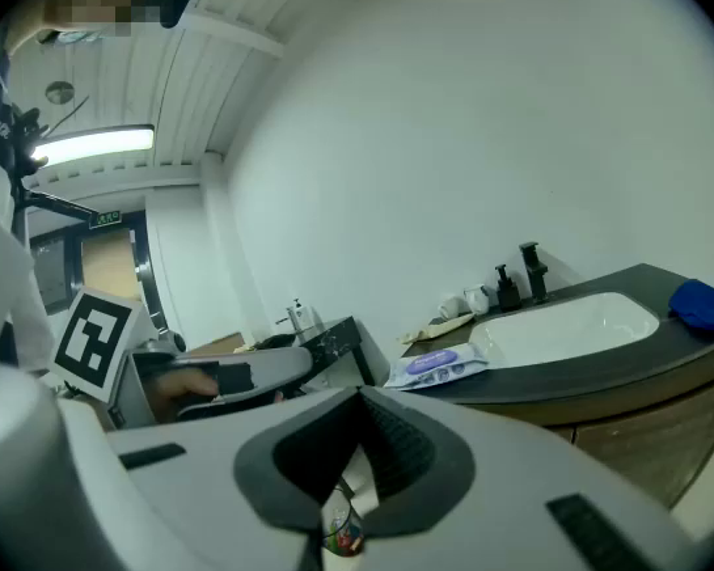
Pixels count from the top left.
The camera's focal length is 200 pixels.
The camera depth at the point at [308, 204] is 1.06 m.
In the depth comparison of the point at [495, 404] and the point at [380, 375], the closer one is the point at [495, 404].
The point at [427, 393] appears at a camera distance of 0.34 m.
Behind the point at [397, 406], at a greater camera distance, sits the point at [205, 160], by 1.50 m.
